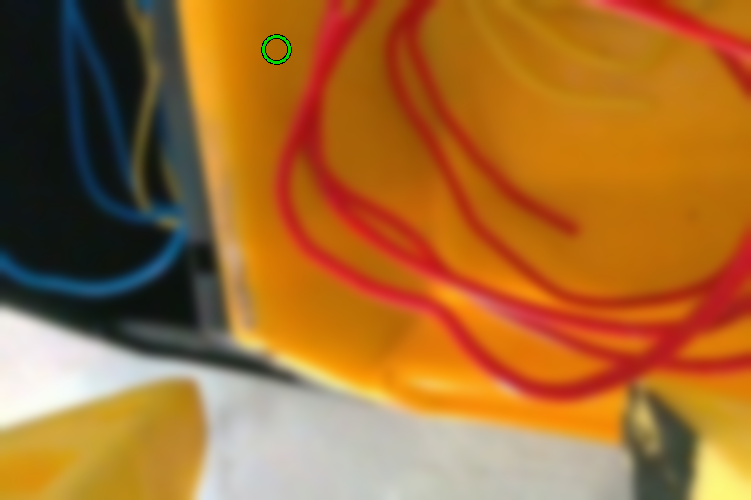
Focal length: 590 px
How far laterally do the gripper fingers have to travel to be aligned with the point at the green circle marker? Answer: For the point at the green circle marker: 27mm left.
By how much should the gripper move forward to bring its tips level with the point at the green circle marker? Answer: 52mm.
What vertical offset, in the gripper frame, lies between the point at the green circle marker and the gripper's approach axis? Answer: Nudge it 44mm up.
